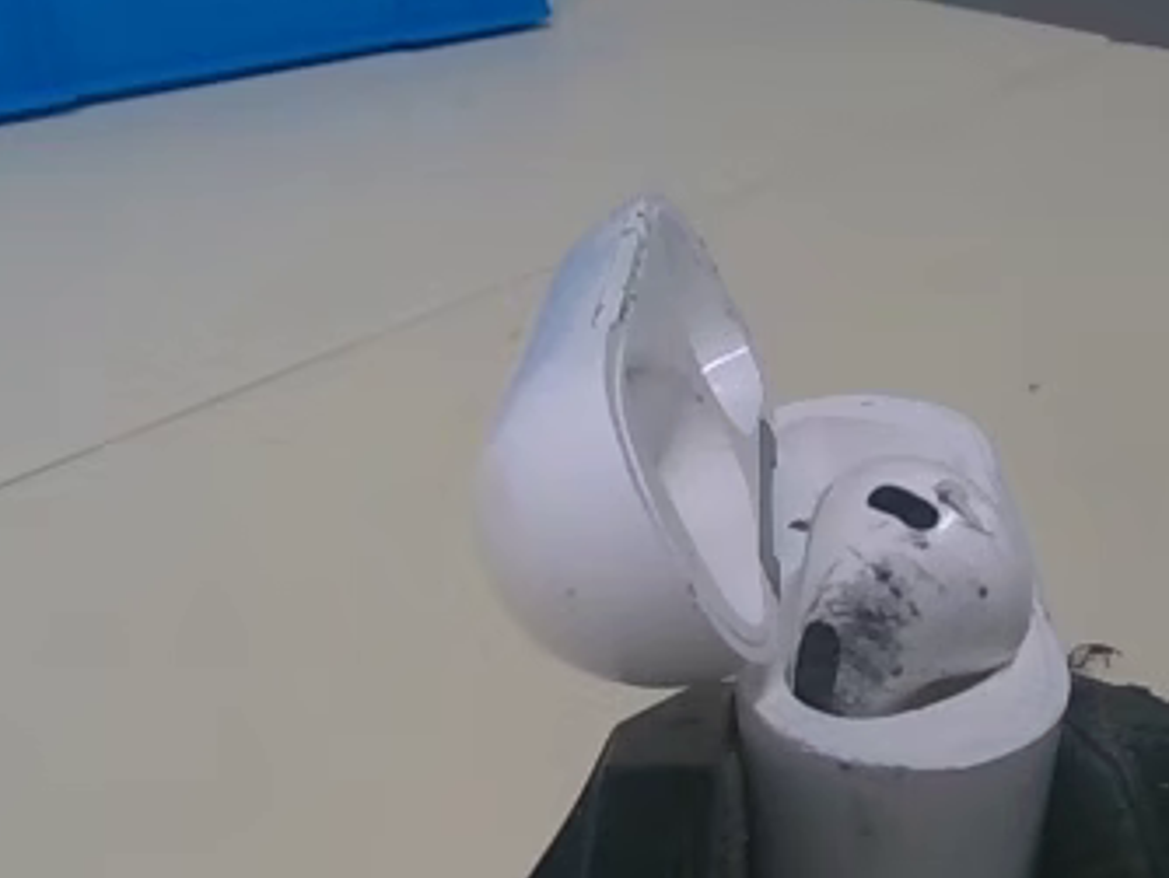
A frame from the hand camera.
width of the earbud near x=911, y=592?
~0.5 inches
